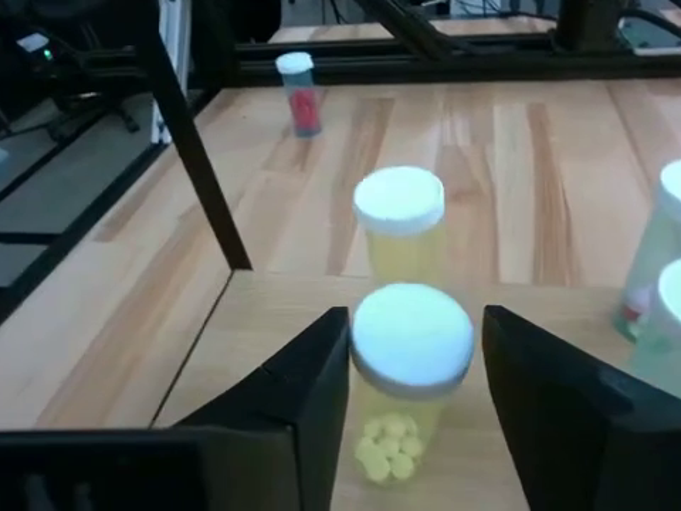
In camera coordinates, the white cap at pixel (412,331) has a depth of 101 millimetres.
In the left-right direction, the white cap at pixel (412,331) is displaced from the claw by 4 millimetres to the left.
